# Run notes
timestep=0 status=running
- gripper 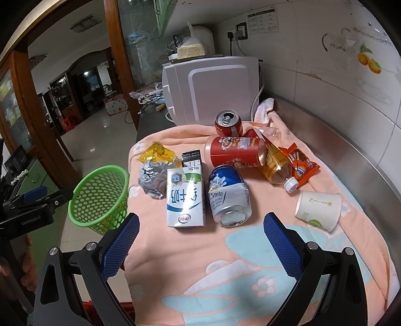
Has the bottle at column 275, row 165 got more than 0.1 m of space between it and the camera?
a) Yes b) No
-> a
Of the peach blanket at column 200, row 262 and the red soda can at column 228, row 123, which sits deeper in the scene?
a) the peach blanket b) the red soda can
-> b
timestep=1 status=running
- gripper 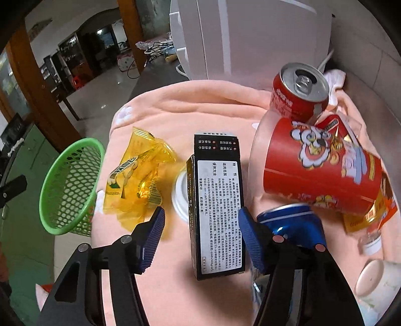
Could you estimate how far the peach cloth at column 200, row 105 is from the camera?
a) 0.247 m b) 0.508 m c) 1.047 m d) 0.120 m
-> a
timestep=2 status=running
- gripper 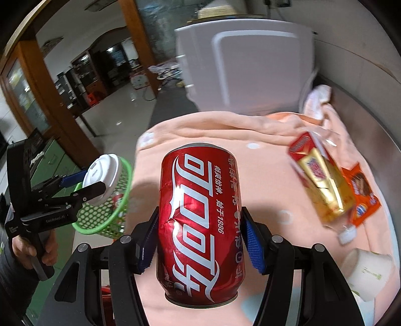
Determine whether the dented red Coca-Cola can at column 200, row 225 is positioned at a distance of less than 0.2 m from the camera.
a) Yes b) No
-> a
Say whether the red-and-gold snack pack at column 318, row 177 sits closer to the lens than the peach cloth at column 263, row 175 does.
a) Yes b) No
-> a
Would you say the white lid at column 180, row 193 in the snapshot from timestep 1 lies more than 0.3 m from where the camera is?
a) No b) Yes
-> a
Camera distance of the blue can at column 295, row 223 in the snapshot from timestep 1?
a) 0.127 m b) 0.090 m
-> b
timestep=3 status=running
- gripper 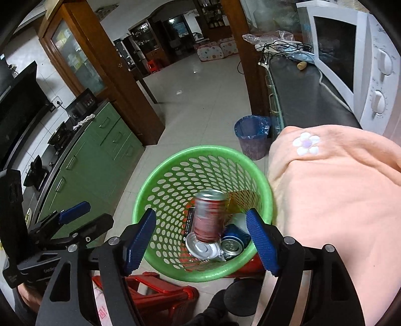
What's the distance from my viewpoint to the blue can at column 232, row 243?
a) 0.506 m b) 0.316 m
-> b
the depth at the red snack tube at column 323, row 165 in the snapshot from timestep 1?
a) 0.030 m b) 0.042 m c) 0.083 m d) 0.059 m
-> c
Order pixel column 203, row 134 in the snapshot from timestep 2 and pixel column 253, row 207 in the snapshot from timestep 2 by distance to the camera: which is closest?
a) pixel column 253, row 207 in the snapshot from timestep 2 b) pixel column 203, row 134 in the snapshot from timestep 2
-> a
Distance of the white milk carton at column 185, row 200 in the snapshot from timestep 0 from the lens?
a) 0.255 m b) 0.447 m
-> a
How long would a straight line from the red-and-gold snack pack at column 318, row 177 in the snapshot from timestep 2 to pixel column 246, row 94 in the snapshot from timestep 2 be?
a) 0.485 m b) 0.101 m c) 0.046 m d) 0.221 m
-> d
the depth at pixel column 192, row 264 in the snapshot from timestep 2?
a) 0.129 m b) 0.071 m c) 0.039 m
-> b
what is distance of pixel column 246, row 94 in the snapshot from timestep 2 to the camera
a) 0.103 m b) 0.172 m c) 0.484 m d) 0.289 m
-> d
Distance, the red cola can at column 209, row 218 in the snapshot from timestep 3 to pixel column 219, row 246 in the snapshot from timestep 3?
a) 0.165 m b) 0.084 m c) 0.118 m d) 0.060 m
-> b
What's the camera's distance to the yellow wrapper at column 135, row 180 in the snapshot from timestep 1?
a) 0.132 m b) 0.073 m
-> a
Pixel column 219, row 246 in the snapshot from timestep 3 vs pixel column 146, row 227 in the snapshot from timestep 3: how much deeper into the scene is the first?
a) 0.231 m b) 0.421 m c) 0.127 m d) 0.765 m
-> a
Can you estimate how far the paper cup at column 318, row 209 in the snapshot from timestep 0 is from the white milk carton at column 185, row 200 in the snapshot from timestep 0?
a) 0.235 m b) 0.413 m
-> a
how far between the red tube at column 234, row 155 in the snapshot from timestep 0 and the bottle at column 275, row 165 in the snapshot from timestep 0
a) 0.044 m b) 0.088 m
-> b
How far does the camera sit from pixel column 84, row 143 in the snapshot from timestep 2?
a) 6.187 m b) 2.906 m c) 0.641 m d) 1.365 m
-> d
